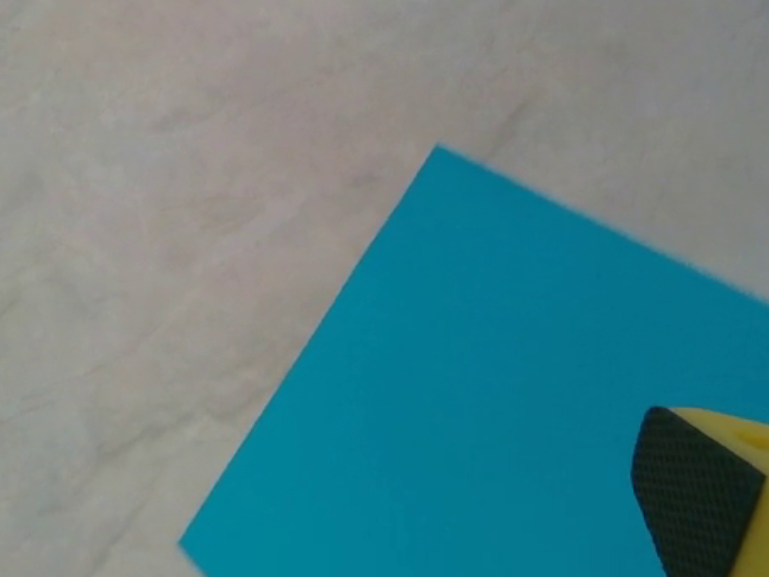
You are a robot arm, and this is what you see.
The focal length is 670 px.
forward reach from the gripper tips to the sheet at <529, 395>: 107 mm
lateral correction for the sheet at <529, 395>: Right
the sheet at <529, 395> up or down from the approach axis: Down
